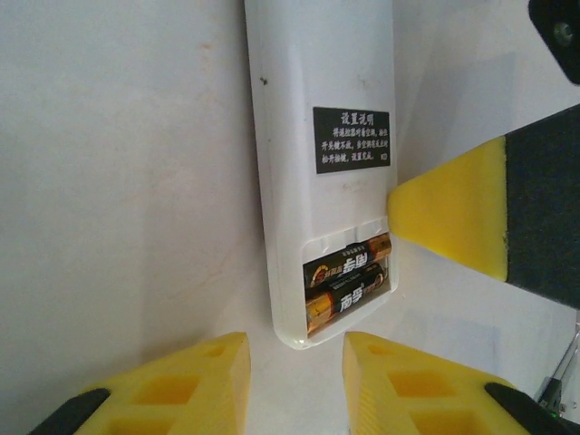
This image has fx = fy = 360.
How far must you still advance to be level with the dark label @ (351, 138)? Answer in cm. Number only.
3.2

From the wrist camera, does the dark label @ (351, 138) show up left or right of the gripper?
right

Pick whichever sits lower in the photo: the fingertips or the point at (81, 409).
the point at (81, 409)

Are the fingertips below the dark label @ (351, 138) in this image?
yes

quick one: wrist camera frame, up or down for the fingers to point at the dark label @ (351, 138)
up

